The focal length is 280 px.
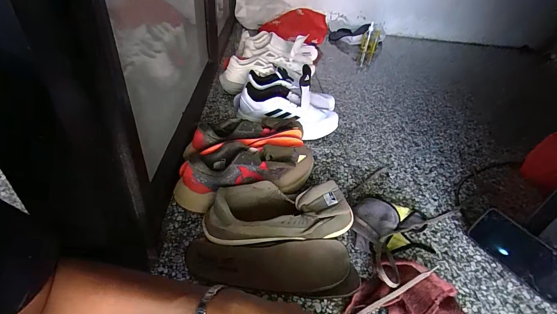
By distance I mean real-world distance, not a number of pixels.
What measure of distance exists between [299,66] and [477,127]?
2.252 ft

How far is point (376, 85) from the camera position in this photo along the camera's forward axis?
1.247m

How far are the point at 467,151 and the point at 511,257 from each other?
413mm

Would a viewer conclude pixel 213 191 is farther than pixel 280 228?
Yes

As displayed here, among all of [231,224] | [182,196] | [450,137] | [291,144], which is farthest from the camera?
[450,137]

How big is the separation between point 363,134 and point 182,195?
1.934ft

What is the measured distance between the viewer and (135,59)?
2.882 feet

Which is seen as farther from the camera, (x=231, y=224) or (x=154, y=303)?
(x=231, y=224)

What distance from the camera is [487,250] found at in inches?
22.09

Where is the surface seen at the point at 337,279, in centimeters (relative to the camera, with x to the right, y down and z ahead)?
(9.7, 20.1, 46.2)

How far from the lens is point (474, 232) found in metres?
0.582

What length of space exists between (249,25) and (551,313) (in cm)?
175.4

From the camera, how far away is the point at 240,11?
1.665m

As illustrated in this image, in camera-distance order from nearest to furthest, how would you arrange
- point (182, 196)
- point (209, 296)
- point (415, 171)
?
point (209, 296), point (182, 196), point (415, 171)

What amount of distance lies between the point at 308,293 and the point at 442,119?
2.885 feet

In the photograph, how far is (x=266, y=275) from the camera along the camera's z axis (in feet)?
1.553

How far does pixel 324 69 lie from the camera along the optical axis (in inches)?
55.47

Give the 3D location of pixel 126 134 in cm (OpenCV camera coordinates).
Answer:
(-18.6, -2.7, 34.5)

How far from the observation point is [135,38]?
3.400 feet

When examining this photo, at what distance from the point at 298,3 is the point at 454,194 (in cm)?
151.3

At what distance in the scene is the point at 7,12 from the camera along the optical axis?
0.199 metres

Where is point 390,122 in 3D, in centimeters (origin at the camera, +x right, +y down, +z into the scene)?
(38.8, -11.9, 97.5)

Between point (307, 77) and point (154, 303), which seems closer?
point (154, 303)
